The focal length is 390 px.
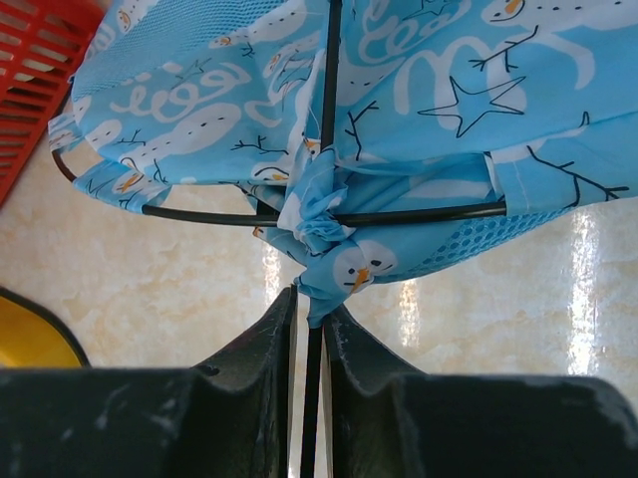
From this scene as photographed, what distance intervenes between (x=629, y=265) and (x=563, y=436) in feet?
0.869

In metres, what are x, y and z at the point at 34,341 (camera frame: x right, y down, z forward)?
(-0.301, 0.105, 0.409)

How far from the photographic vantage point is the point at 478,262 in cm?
26.6

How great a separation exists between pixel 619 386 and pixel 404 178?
0.235 metres

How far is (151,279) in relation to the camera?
373mm

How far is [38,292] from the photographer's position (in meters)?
0.434

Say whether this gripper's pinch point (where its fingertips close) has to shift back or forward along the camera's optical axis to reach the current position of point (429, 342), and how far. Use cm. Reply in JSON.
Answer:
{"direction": "forward", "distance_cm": 13.6}

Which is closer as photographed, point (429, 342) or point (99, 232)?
point (429, 342)

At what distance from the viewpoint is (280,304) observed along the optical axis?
121mm

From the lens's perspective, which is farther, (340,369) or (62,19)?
(62,19)

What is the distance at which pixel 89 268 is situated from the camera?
0.401 m

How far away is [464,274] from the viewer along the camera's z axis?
0.270 metres

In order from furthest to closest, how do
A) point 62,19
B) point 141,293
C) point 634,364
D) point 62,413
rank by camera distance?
point 141,293 > point 62,19 > point 634,364 > point 62,413

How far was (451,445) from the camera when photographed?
31 mm

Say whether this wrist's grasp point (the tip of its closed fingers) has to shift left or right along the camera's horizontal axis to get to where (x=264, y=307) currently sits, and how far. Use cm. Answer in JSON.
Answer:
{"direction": "left", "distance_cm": 4.2}

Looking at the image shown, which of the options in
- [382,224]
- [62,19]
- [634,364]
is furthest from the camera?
[62,19]

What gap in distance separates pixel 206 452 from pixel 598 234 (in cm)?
27.3

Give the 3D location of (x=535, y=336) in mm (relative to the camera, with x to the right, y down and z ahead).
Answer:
(145, 63, 259)

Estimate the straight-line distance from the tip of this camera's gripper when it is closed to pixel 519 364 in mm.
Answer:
193

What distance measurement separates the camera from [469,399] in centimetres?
3.3

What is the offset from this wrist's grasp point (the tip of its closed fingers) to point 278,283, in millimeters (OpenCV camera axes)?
(-30, 14, 175)

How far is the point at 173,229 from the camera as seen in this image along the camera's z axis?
1.167ft

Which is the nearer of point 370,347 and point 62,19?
point 370,347

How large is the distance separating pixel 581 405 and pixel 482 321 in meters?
0.257

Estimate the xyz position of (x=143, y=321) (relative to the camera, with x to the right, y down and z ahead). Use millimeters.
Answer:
(-173, 78, 383)

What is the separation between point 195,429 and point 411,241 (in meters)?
0.085
